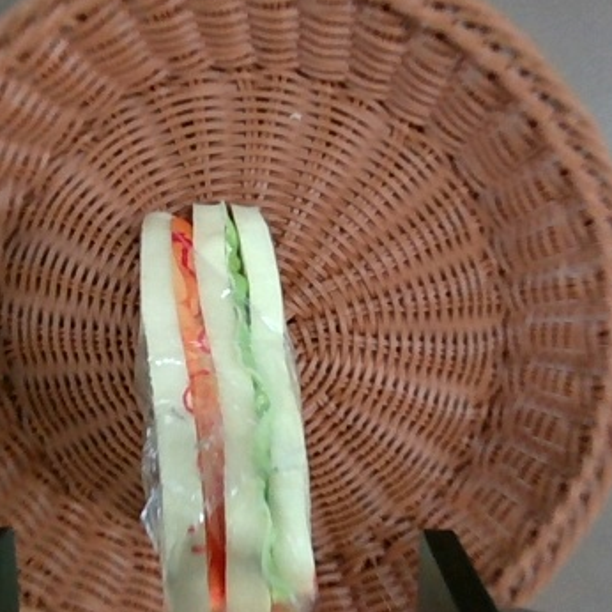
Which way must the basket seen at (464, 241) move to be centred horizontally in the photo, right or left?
left

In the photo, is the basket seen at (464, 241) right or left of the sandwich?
right

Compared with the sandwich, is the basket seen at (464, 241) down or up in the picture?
up

